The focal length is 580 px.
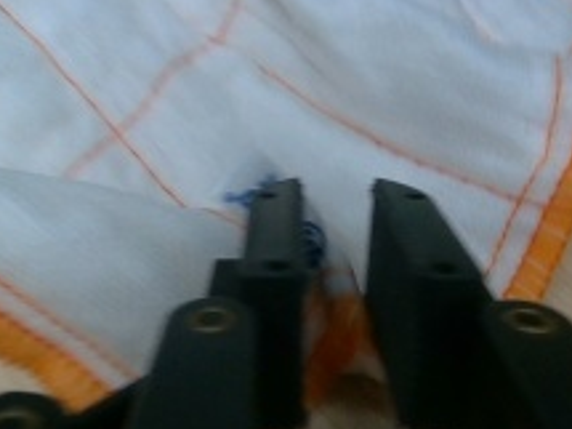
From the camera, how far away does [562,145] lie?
0.441ft

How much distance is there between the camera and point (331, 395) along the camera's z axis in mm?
104

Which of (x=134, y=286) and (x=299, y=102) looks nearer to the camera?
(x=134, y=286)

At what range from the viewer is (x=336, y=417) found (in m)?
0.116

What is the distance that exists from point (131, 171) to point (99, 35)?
46mm

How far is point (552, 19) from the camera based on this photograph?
167 mm

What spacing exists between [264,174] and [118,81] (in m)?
0.047

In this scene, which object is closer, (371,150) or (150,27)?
(371,150)

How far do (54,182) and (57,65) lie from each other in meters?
0.042

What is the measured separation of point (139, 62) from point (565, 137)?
10.6 cm

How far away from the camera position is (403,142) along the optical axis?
136mm

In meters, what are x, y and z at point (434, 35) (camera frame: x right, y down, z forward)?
(0.039, -0.047, 0.152)

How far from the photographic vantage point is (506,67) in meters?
0.146

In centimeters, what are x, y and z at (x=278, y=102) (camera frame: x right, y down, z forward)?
(-0.2, -2.8, 14.2)

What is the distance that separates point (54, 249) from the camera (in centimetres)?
10.6

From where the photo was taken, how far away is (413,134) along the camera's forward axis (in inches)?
5.38

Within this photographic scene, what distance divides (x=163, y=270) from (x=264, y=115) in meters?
0.050

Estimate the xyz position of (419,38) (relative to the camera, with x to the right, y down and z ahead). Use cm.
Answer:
(3.5, -4.6, 15.1)

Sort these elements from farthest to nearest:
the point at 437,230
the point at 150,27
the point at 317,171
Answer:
the point at 150,27 → the point at 317,171 → the point at 437,230

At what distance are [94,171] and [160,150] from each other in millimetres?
15

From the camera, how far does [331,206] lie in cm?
12.3

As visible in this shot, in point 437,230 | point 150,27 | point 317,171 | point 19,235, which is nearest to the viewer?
point 437,230

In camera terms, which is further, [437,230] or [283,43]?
[283,43]
